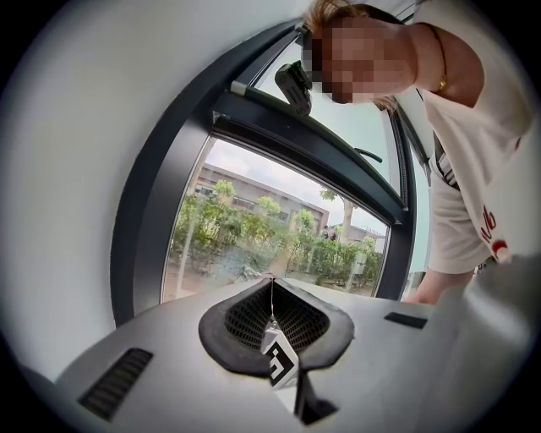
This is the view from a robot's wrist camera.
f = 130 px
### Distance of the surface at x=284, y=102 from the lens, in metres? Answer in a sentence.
From where the picture was taken, the surface at x=284, y=102 is about 0.228 meters away.

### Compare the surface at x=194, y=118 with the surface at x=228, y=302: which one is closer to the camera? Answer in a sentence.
Of the surface at x=194, y=118 and the surface at x=228, y=302, the lower depth value goes to the surface at x=228, y=302.

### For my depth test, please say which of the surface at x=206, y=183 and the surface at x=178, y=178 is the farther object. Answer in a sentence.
Comparing the surface at x=206, y=183 with the surface at x=178, y=178, the object at greater depth is the surface at x=206, y=183.

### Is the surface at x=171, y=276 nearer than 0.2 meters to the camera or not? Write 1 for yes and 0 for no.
0

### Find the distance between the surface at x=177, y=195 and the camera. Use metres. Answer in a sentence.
The surface at x=177, y=195 lies at roughly 0.216 meters from the camera.

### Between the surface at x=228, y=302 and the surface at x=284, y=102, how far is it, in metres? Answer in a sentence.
A string stretched from the surface at x=284, y=102 to the surface at x=228, y=302 would measure 0.343 meters.

